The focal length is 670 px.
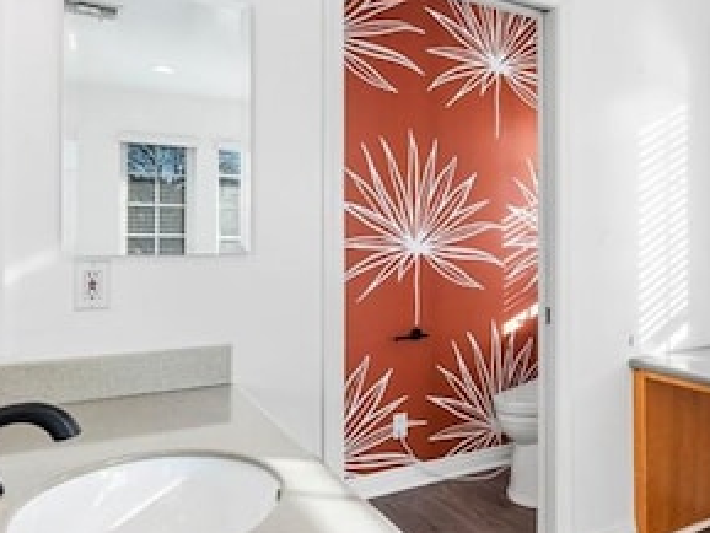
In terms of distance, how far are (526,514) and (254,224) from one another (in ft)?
6.22

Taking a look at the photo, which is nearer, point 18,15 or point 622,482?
point 18,15

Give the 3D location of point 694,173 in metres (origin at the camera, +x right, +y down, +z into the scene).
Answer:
(1.46, -0.40, 2.62)

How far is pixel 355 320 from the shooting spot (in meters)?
3.19

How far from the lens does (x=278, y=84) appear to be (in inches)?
73.3

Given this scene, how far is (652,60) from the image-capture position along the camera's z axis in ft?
8.22

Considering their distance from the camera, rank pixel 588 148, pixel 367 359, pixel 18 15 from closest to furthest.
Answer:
pixel 18 15
pixel 588 148
pixel 367 359

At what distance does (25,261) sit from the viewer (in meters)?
1.67

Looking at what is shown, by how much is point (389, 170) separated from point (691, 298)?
1496 mm

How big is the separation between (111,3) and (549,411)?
6.11ft

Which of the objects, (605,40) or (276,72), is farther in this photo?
(605,40)

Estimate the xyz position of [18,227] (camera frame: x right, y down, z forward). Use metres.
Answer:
(-0.71, -0.09, 1.66)

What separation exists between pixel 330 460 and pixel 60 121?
3.57 ft

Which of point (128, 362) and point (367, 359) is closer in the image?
point (128, 362)

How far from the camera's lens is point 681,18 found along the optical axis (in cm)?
258

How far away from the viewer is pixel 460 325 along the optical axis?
11.1 feet

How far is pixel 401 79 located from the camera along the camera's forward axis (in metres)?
3.18

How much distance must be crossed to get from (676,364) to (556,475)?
1.99 feet

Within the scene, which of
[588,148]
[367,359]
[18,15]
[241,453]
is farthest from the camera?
[367,359]

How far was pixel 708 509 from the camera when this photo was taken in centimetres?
264

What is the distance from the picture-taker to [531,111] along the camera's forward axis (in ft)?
11.5

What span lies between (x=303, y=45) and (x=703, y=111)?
5.96 feet

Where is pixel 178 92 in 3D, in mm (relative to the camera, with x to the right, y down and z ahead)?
(-421, -442, 1779)
